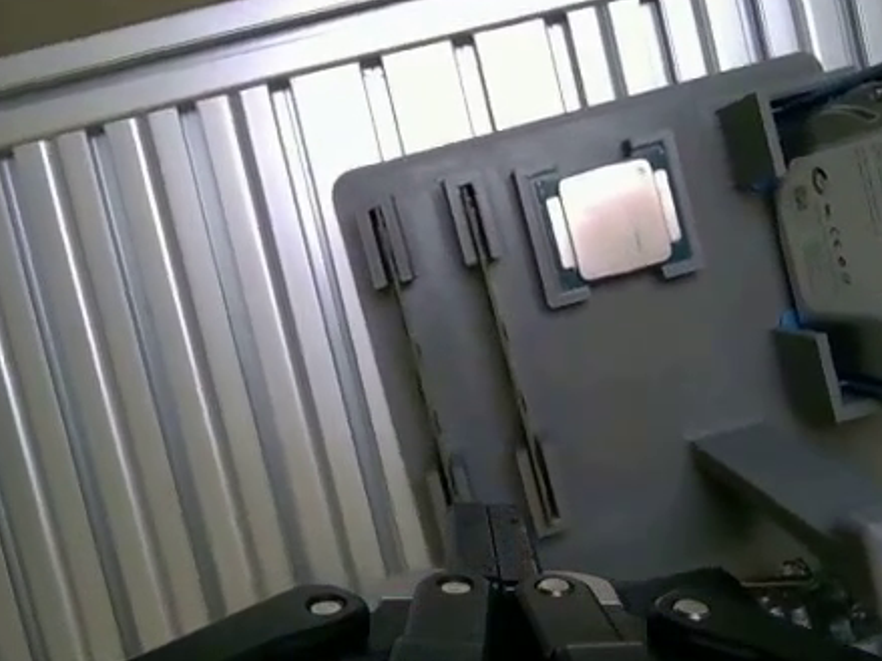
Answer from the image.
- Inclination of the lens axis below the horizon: 86 degrees
